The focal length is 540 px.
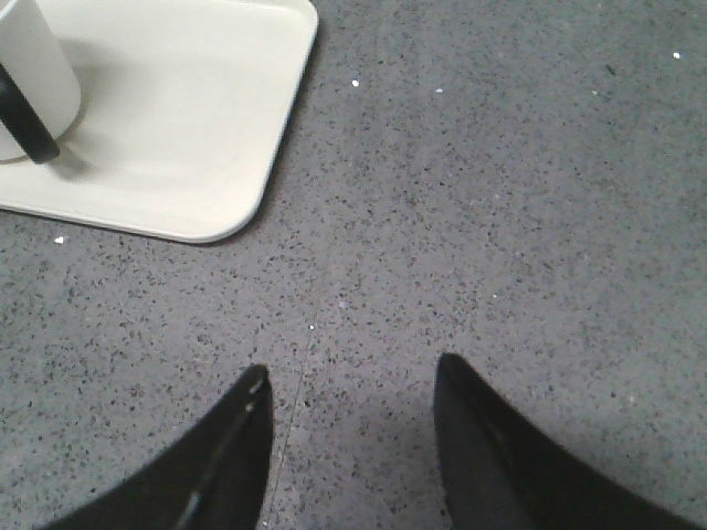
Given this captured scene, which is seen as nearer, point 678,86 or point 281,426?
point 281,426

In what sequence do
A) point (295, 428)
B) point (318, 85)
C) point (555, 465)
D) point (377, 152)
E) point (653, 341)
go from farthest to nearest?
point (318, 85) → point (377, 152) → point (653, 341) → point (295, 428) → point (555, 465)

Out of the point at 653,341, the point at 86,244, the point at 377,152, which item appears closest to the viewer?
the point at 653,341

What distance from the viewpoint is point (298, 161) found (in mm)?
345

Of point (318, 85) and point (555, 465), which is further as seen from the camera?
point (318, 85)

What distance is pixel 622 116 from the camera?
0.36m

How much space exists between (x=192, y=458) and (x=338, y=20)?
39.5cm

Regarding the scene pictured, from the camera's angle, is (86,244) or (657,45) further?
(657,45)

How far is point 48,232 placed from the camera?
0.32 m

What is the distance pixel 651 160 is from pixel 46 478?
0.38m

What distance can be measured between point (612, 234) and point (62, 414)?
30.9 cm

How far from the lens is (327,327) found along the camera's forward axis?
28.8 cm

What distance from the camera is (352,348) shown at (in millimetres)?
282

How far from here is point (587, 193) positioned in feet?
1.09

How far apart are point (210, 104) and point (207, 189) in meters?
0.07

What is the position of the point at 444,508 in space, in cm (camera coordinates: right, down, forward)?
(4.2, 11.4, 24.4)

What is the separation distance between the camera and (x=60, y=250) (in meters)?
0.31

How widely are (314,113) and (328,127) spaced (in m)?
0.02

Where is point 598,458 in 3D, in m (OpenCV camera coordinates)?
(0.115, 0.096, 0.255)

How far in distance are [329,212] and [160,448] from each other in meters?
0.15

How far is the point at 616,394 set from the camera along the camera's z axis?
0.27m

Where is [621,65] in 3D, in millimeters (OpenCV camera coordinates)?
(193, -133, 391)

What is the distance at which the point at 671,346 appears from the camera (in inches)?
11.14
